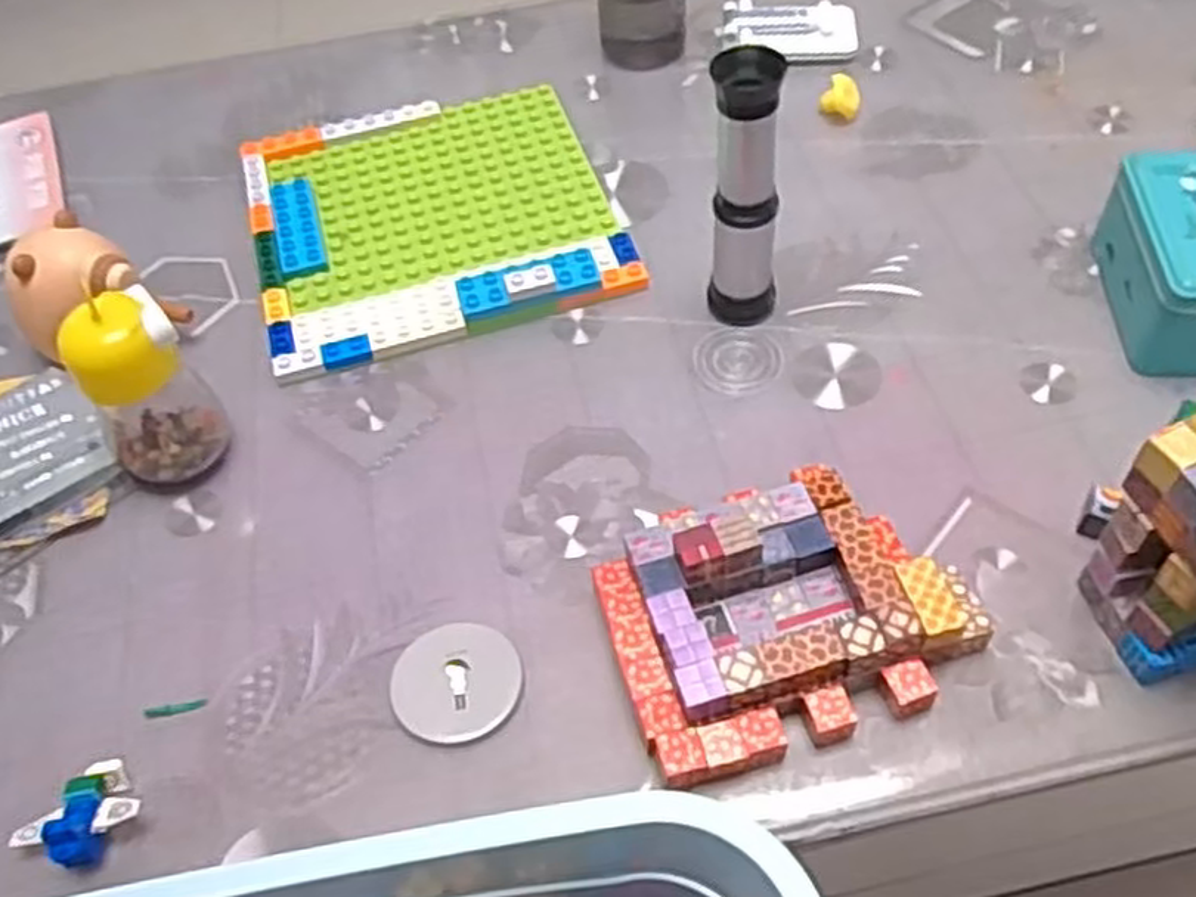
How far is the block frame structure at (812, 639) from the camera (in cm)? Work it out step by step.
Edges: (627, 696), (964, 579)
Real span ≈ 18.1 cm
Apparent span = √((964 − 627)² + (696 − 579)²) = 357 px
Focal length ≈ 1020 px
Depth = focal length × real span ÷ apparent span = 1020 × 18.1 ÷ 357 = 51.7 cm
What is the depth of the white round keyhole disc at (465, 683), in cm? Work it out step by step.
Edges: (389, 683), (524, 683)
Real span ≈ 7.0 cm
Apparent span = 524 − 389 = 135 px
Depth = focal length × real span ÷ apparent span = 1020 × 7.0 ÷ 135 = 52.9 cm
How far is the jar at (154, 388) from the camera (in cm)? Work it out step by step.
Edges: (93, 297), (196, 479)
Real span ≈ 12.2 cm
Apparent span = √((196 − 93)² + (479 − 297)²) = 209 px
Depth = focal length × real span ÷ apparent span = 1020 × 12.2 ÷ 209 = 59.5 cm
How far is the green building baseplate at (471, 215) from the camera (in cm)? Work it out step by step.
Edges: (264, 316), (629, 225)
Real span ≈ 27.6 cm
Apparent span = √((629 − 264)² + (316 − 225)²) = 376 px
Depth = focal length × real span ÷ apparent span = 1020 × 27.6 ÷ 376 = 74.9 cm
